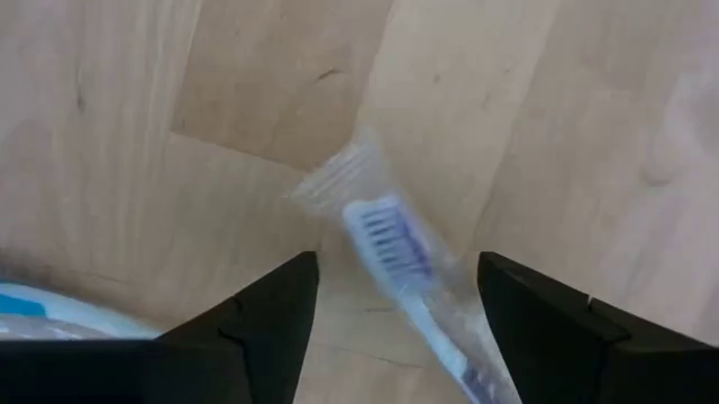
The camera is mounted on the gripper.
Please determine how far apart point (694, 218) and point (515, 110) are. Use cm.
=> approx 7.5 cm
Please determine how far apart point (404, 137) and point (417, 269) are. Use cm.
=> approx 4.1 cm
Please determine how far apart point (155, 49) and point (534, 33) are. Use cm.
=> approx 10.6 cm
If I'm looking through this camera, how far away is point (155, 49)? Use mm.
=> Somewhere near 96 mm.
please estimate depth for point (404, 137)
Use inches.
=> Depth: 4.2 in.
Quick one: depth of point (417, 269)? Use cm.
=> Point (417, 269) sits about 11.4 cm away.
